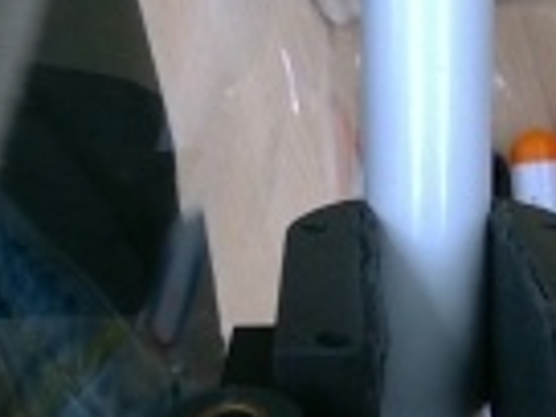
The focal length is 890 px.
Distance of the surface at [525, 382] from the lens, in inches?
3.4

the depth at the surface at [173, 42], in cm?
27.7

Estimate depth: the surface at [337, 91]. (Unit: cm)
26.3

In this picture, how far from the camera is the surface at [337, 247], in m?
0.100

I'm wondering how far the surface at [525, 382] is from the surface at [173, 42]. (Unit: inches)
8.2

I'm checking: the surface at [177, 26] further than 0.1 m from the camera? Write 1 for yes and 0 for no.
1

